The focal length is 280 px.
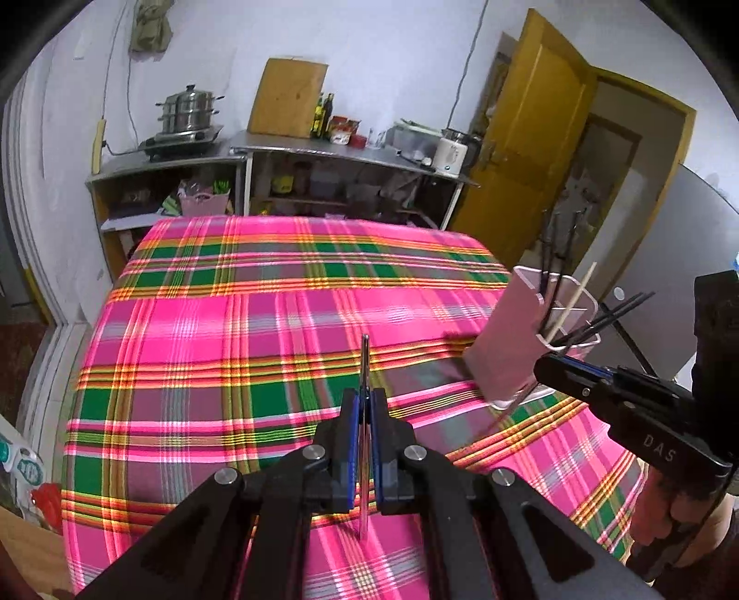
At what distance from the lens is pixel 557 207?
283.2 centimetres

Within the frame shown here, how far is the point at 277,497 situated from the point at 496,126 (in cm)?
169.6

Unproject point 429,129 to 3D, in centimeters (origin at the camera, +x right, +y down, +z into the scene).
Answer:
(33.9, -103.9, 123.6)

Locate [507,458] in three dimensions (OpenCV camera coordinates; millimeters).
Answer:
(156, 149, 259)

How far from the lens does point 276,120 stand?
1110 mm

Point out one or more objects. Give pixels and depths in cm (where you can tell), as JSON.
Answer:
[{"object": "steel steamer pot", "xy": [187, 109]}, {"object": "cutting board", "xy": [287, 97], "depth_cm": 104.1}, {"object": "plaid cloth", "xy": [259, 323], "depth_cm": 31.5}]

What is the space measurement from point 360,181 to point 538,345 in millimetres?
1462

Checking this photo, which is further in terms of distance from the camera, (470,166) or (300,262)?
(470,166)

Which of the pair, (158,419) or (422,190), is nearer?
(158,419)

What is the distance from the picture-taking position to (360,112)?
4.068 ft

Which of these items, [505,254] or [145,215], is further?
[505,254]

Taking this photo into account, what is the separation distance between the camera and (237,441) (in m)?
0.214

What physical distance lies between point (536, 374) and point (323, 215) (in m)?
1.531

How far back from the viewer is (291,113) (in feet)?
3.619

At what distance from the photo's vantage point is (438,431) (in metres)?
0.270

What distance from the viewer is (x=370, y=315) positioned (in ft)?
1.218

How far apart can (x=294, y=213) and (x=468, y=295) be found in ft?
4.298

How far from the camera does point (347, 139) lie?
4.050 feet
